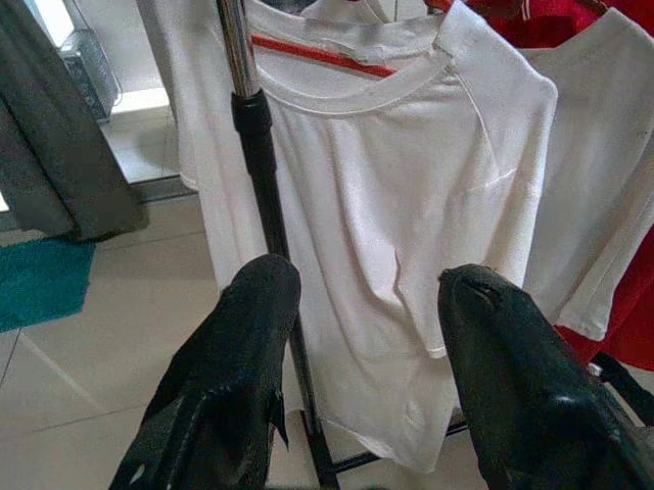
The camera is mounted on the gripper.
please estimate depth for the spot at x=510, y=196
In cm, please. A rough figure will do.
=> 35
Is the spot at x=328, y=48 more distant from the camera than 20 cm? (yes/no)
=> yes
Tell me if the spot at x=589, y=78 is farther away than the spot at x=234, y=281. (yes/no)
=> yes
